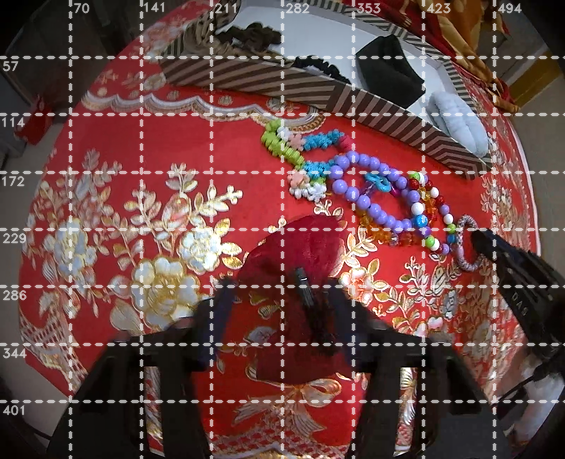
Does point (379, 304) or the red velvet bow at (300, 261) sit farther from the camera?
Point (379, 304).

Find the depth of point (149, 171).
Around 0.135 m.

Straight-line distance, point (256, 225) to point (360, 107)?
Around 0.119 m.

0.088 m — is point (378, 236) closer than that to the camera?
No.

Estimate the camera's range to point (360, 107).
Around 0.140 m.

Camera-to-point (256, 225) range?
Around 0.136 m.

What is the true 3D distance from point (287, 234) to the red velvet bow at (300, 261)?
Around 0.016 m.

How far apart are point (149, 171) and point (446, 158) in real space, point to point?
Around 0.256 m.

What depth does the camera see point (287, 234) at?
Around 0.117 m.

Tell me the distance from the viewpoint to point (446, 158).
Around 0.154 m.

